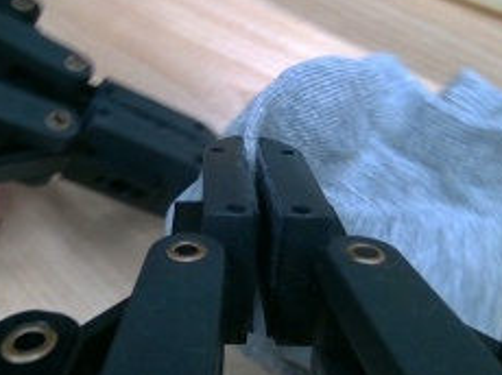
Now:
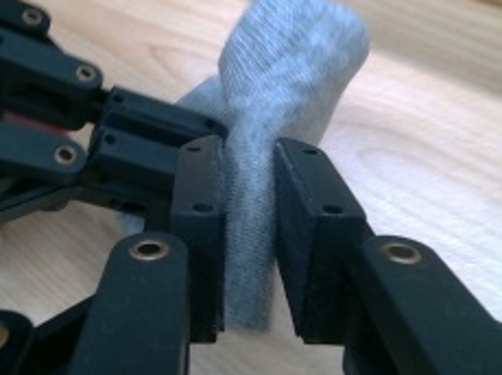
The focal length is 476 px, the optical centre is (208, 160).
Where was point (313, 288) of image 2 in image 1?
on the gripper
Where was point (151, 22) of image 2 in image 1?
[238, 61]
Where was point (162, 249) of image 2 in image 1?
on the gripper
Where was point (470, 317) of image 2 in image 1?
on the gripper
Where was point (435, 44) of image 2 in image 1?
out of view
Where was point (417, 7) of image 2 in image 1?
out of view
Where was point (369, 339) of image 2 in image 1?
on the gripper
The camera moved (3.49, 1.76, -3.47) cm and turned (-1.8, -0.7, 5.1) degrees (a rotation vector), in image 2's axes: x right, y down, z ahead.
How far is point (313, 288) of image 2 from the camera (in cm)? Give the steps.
Same point in image 1: it moves with the camera, so can't triangulate
Estimated depth ≈ 7.2 cm
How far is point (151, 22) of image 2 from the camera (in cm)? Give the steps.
Same point in image 1: (238, 61)
Lens distortion: small
With the camera's turn undone = (238, 61) rotated by (1.8, 0.7, -5.1) degrees = (234, 43)
Shift in x = 234 - 151 = 83 px
Pixels from centre = 234 - 208 = 26 px
Depth = (focal length · move right - pixels from centre · move ahead) / shift = (476 · 3.49 - 26 · (-3.47)) / 83 = (1661.24 - (-90.22)) / 83 = 1751.46 / 83 = 21.1 cm
